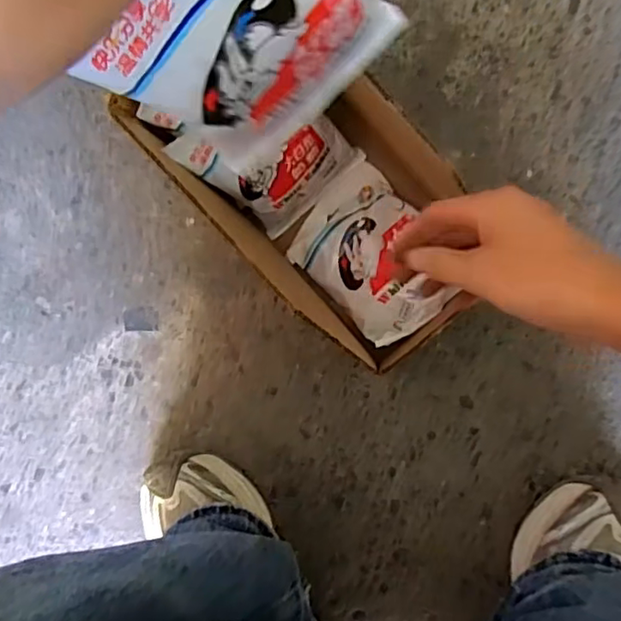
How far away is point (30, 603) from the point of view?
0.820 ft

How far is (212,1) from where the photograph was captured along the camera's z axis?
20.2 cm

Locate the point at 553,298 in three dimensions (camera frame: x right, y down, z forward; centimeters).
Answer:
(11.6, -0.6, 28.5)

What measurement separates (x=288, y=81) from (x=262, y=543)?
12.98 inches

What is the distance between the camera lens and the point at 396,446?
1.944 feet

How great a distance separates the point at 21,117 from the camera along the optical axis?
631 mm

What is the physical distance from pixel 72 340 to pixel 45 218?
13.3cm

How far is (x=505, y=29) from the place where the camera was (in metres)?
0.558

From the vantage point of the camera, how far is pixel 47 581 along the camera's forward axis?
0.274 meters

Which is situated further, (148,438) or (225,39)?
(148,438)

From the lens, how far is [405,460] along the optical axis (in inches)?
23.30

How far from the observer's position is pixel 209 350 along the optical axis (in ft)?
2.002

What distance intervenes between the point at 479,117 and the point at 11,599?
521 millimetres

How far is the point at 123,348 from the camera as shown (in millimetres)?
622

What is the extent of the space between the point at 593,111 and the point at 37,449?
0.656m

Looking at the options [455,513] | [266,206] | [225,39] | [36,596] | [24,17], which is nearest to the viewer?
[24,17]

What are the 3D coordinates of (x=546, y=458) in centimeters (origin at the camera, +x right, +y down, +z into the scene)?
(22.9, 14.3, 57.7)

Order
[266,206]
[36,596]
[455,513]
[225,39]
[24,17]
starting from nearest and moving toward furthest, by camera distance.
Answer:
[24,17], [225,39], [36,596], [266,206], [455,513]

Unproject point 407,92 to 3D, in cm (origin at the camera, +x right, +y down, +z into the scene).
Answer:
(9.4, -21.0, 57.4)

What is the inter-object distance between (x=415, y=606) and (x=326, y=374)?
250 mm

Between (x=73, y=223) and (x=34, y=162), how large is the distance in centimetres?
7.8

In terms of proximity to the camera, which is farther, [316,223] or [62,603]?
[316,223]

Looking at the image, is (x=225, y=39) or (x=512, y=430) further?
(x=512, y=430)
